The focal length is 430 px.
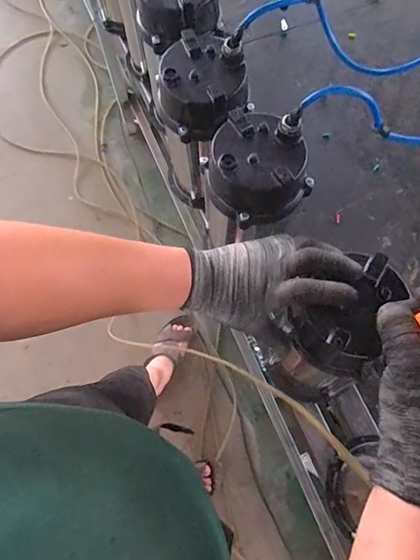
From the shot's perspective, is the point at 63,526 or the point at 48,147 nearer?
the point at 63,526

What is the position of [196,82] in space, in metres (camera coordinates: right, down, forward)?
(-0.017, -0.249, 0.534)

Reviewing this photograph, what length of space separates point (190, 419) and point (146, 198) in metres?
0.82

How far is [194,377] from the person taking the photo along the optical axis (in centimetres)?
142.4

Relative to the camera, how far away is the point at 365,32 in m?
0.89

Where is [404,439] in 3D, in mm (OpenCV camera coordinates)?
(135, 110, 299)

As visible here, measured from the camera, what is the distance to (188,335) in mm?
1451

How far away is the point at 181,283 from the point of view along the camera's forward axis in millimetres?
434

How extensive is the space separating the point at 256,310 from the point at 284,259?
62 mm

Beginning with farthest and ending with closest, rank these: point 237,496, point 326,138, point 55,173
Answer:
point 55,173
point 237,496
point 326,138

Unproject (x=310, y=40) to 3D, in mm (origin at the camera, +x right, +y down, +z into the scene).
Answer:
(206, -488, 852)

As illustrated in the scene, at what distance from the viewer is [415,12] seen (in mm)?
896

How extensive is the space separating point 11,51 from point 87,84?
0.37 metres

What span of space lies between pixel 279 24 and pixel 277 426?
3.370ft

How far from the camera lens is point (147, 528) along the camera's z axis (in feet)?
1.00

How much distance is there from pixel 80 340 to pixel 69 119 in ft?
2.97

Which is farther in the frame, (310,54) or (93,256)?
(310,54)

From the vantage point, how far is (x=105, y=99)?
176.9 cm

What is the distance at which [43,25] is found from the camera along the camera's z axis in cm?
185.1

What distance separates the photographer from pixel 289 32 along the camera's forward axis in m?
0.87

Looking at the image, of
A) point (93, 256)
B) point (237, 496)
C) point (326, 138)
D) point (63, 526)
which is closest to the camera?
point (63, 526)

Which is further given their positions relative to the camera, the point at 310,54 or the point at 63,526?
the point at 310,54

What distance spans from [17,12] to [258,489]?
210.2 cm
